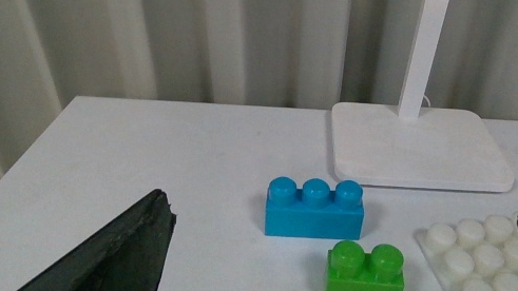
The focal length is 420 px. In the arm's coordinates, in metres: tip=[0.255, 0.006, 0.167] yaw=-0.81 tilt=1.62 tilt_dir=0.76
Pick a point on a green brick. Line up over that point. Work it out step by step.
Green brick: at (363, 282)
Where the gripper would land: below the picture
Error right in the picture ≈ 0.047 m
Error up in the picture ≈ 0.168 m
Picture right, in the arm's axes = (cos(yaw), sin(yaw)) = (cos(-0.81), sin(-0.81)) = (0.689, -0.724)
Picture up, in the arm's axes = (-sin(yaw), cos(yaw)) = (0.724, 0.689)
Move = error right × picture right + error up × picture up = 0.047 × (0.689, -0.724) + 0.168 × (0.724, 0.689) = (0.154, 0.082) m
New position = tip + move = (0.255, 0.006) + (0.154, 0.082) = (0.409, 0.088) m
Length of the move = √(0.154² + 0.082²) = 0.174 m
Already lined up (within 0.02 m)? 0.174 ≥ 0.02, so no
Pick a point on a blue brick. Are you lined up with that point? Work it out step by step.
Blue brick: at (314, 211)
Where the gripper would land: below the picture
Error right in the picture ≈ 0.008 m
Error up in the picture ≈ 0.242 m
Picture right, in the arm's axes = (cos(yaw), sin(yaw)) = (cos(-0.81), sin(-0.81)) = (0.689, -0.724)
Picture up, in the arm's axes = (-sin(yaw), cos(yaw)) = (0.724, 0.689)
Move = error right × picture right + error up × picture up = 0.008 × (0.689, -0.724) + 0.242 × (0.724, 0.689) = (0.181, 0.161) m
New position = tip + move = (0.255, 0.006) + (0.181, 0.161) = (0.436, 0.167) m
Length of the move = √(0.181² + 0.161²) = 0.242 m
Lined up (within 0.02 m)? 0.242 ≥ 0.02, so no
